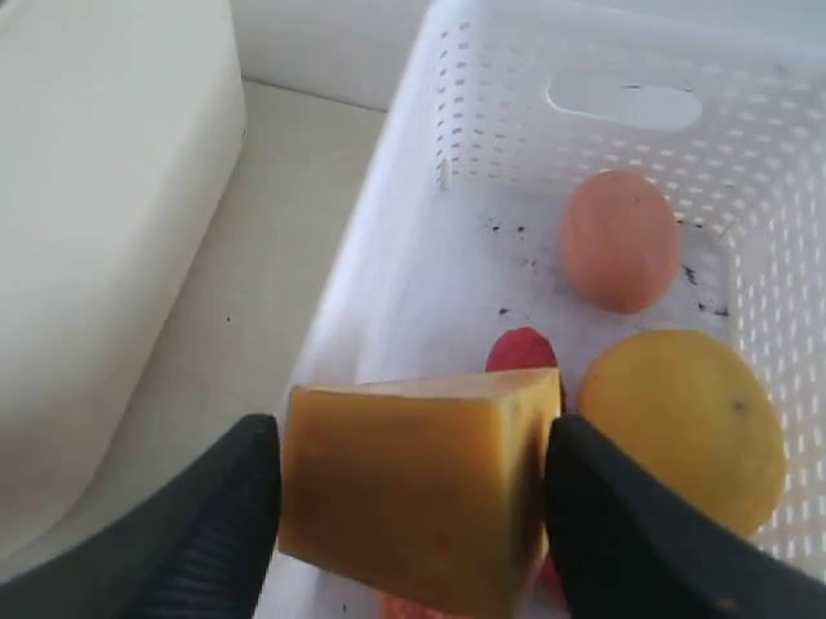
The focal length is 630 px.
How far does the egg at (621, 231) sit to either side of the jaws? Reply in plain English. To line the gripper up with the egg at (621, 231), it needs to move 3 in right.
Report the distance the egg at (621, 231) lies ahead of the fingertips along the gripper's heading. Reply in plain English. Projected onto the approach axis, the distance from the fingertips to the egg at (621, 231) comes to 5 in.
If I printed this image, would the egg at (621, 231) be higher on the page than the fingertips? Yes.
